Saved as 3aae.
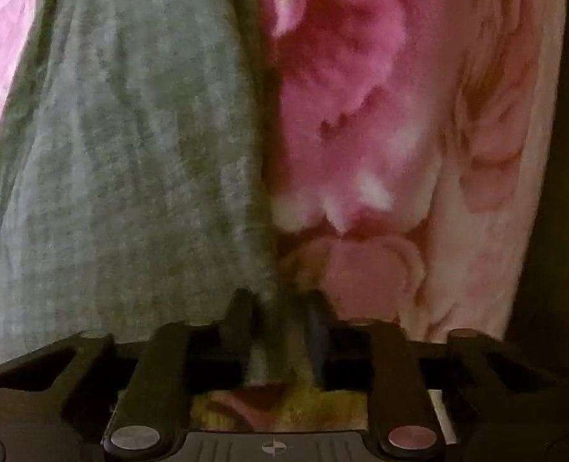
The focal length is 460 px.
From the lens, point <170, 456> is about 5.7 cm away.
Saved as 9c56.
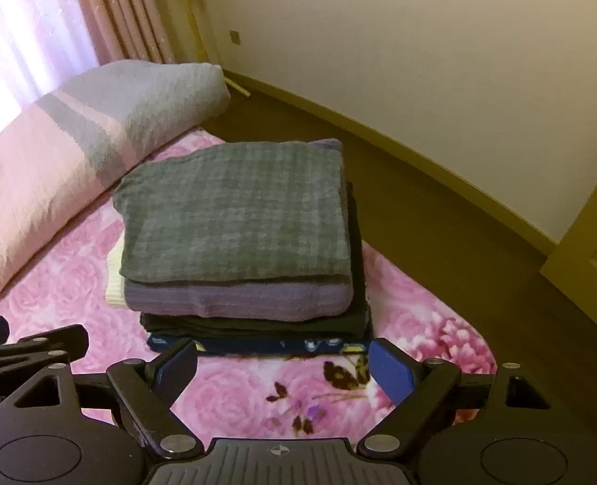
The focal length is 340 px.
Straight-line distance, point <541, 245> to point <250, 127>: 143.8 cm.
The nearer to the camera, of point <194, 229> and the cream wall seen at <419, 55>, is point <194, 229>.
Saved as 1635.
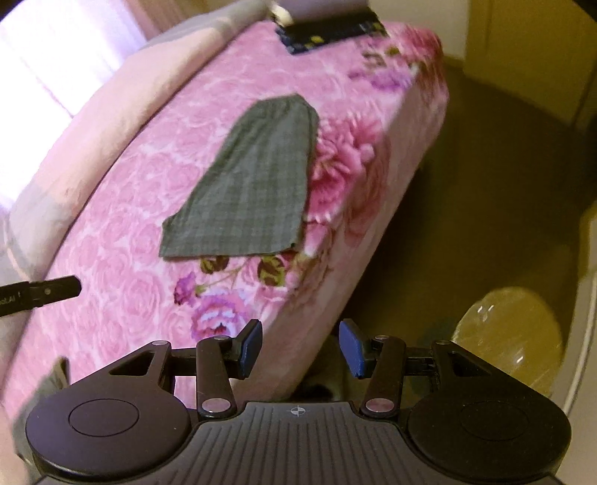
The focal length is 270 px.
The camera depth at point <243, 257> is 45.0 cm.
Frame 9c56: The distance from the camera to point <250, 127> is 170.0 cm.
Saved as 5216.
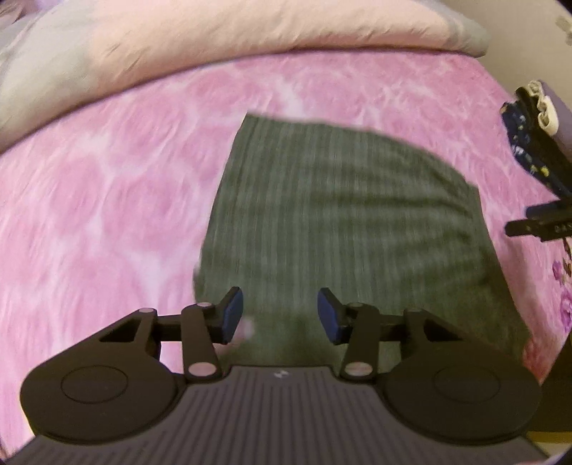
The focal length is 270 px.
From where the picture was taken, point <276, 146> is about 33.3 cm away.
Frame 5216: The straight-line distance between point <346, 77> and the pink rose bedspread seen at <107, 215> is 45.0 cm.
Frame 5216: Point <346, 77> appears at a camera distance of 42.6 cm.
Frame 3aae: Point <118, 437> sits 5.9 cm from the camera.
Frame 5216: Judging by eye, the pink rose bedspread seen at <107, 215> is 27.2 cm from the camera.
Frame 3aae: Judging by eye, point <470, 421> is 6.6 cm from the camera.
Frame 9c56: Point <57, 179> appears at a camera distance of 61.0 cm.
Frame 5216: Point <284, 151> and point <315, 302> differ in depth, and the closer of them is point <315, 302>.
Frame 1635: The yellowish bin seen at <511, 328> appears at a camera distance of 40.3 cm.
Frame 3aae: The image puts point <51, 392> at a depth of 6.6 cm.
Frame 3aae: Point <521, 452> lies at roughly 5.4 cm from the camera.
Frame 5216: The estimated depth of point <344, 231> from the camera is 29.2 cm.
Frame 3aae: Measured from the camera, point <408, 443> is 5.8 cm away.
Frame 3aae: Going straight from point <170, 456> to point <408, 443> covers 3.2 cm.
